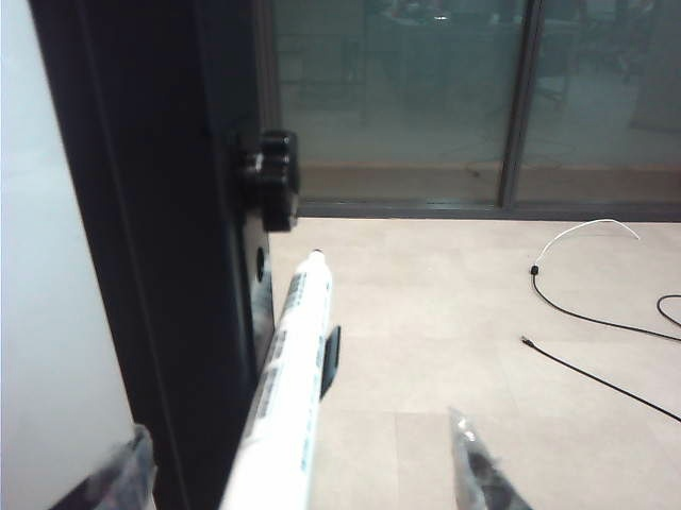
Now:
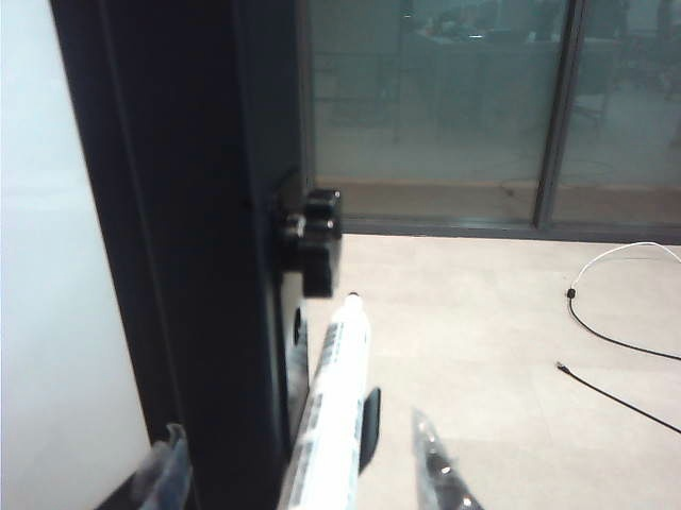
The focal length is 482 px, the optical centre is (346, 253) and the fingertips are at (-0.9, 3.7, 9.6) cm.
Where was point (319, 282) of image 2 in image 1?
[277, 214]
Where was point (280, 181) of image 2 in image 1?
[238, 119]
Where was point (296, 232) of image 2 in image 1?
[254, 168]
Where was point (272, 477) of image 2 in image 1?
[241, 400]
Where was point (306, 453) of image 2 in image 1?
[271, 377]
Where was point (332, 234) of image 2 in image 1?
[288, 169]
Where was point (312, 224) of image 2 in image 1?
[269, 159]
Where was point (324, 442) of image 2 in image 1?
[288, 368]
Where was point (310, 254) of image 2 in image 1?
[268, 187]
